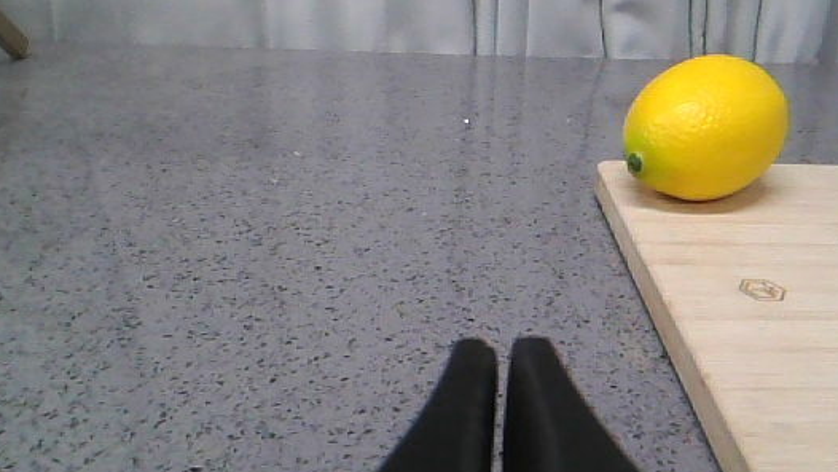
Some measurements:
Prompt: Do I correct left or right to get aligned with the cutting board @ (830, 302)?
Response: right

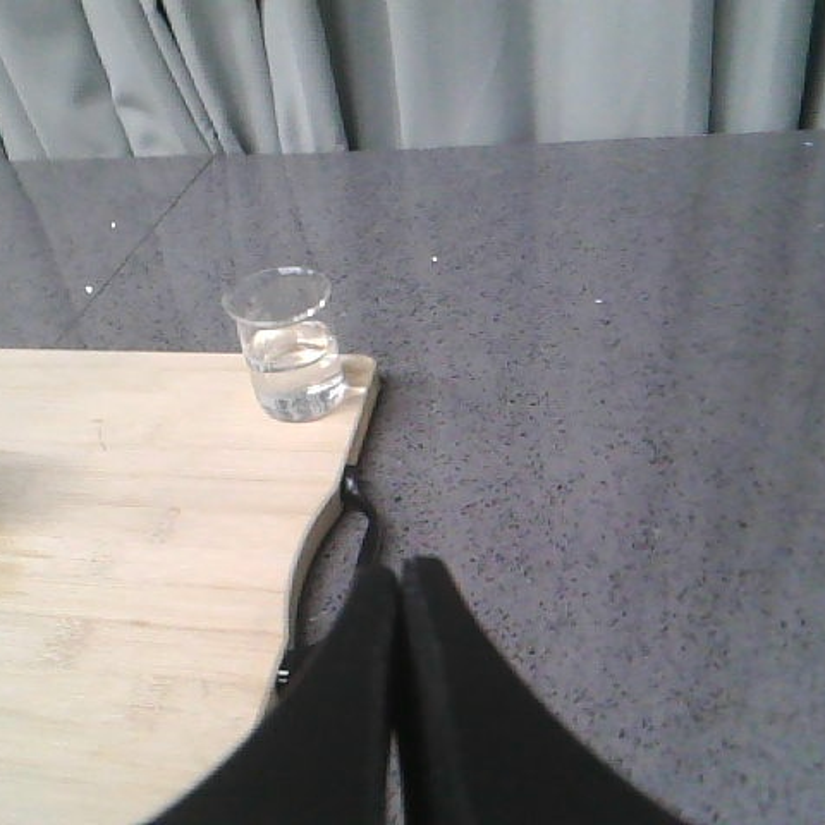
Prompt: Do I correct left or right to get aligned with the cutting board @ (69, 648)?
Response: left

